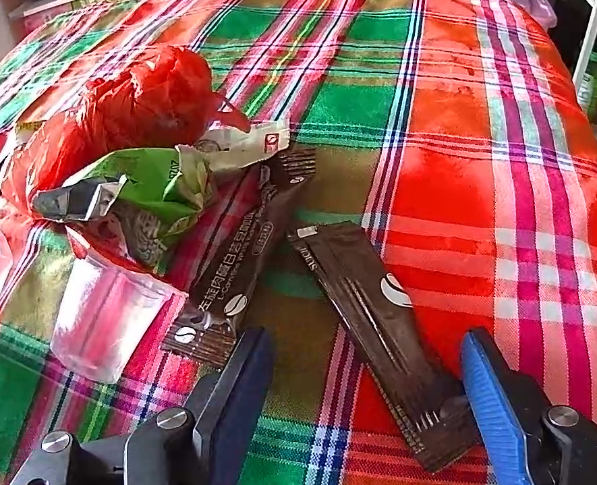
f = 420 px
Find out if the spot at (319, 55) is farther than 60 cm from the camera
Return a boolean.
False
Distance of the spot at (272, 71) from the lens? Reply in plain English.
The camera sees the spot at (272, 71) at a depth of 24 cm.
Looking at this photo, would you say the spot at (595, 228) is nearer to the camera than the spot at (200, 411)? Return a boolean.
False
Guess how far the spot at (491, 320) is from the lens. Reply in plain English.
The distance from the camera to the spot at (491, 320) is 12 cm.
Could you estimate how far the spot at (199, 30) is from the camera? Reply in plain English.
The range from the camera to the spot at (199, 30) is 29 cm.
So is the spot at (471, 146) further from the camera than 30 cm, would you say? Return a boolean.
False
